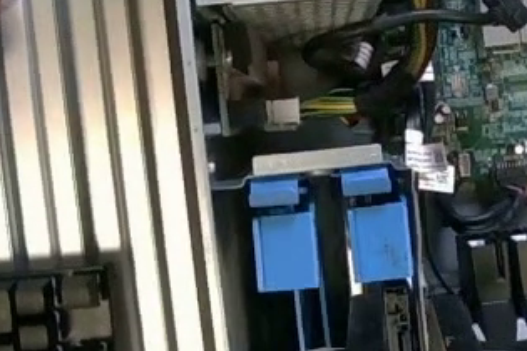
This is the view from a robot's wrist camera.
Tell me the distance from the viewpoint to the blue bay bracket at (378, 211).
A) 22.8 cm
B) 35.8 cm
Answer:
A)
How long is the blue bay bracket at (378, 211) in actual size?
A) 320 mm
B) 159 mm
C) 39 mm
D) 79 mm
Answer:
C)
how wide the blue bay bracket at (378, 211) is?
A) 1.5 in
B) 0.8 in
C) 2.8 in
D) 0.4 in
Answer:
B)
